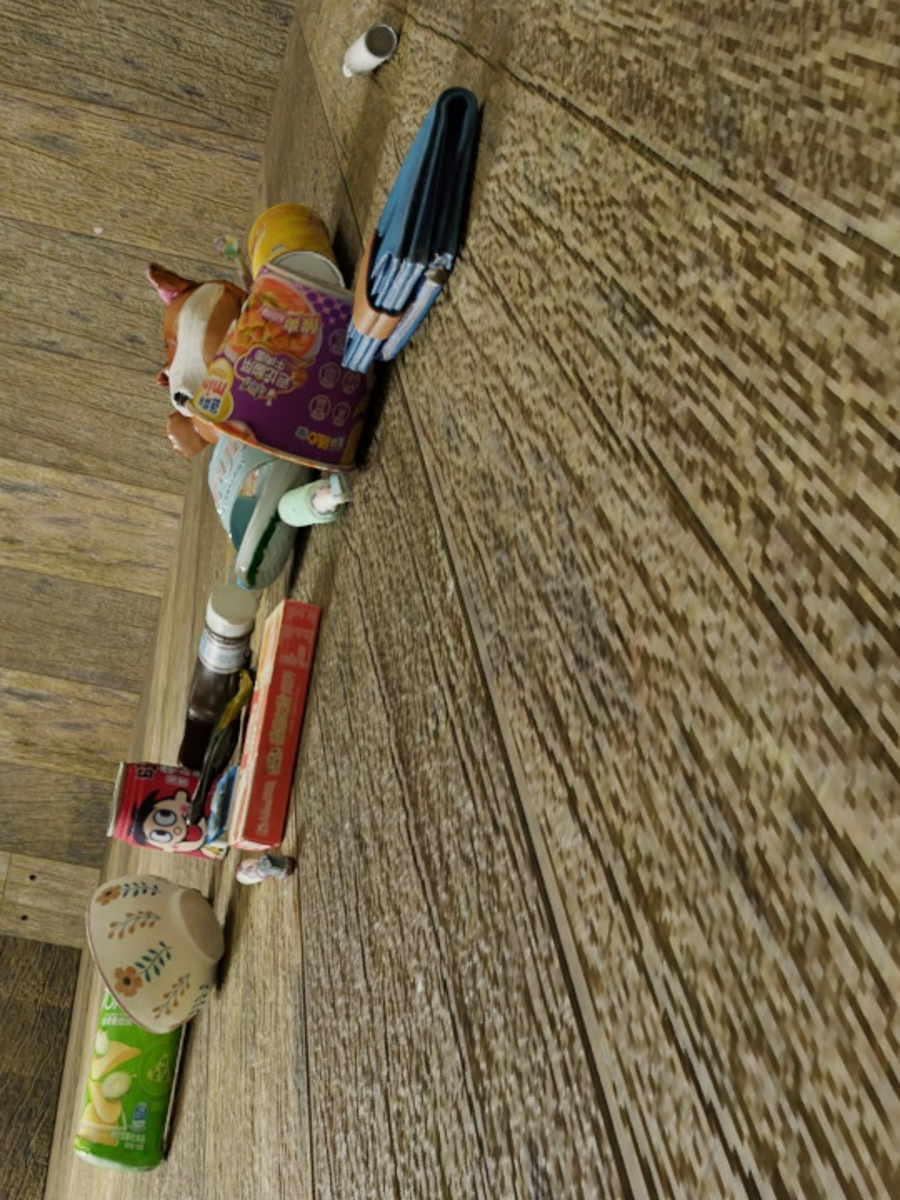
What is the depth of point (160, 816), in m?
1.168
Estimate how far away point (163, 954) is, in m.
1.052
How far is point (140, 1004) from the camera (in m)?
1.180
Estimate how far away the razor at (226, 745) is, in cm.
111.7
